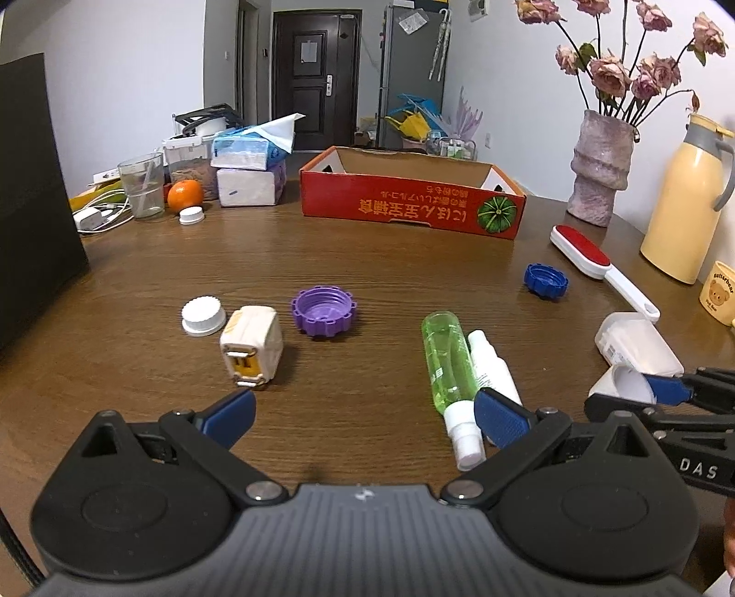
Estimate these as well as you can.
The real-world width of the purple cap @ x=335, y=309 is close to five centimetres.
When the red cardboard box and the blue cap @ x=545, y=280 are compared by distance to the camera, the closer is the blue cap.
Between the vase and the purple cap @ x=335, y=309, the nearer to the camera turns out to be the purple cap.
